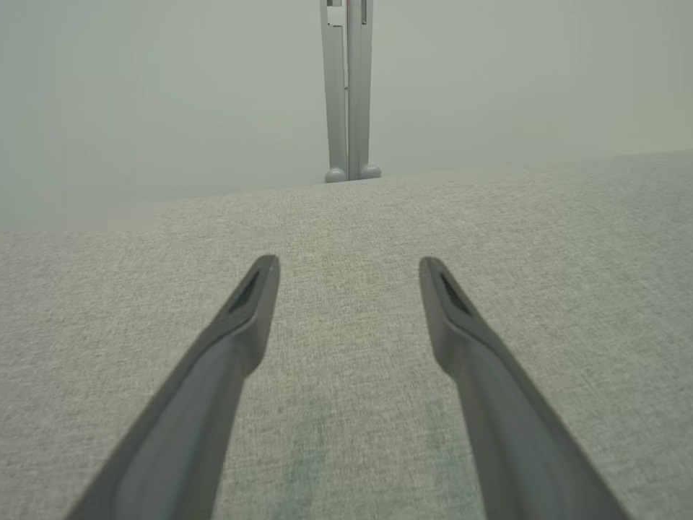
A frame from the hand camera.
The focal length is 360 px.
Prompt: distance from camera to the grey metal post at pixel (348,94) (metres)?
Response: 0.571 m

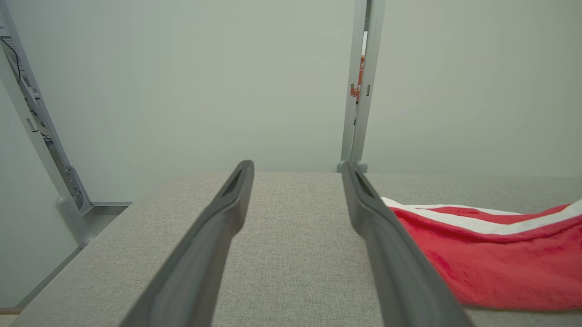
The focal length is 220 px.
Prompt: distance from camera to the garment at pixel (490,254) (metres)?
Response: 0.229 m

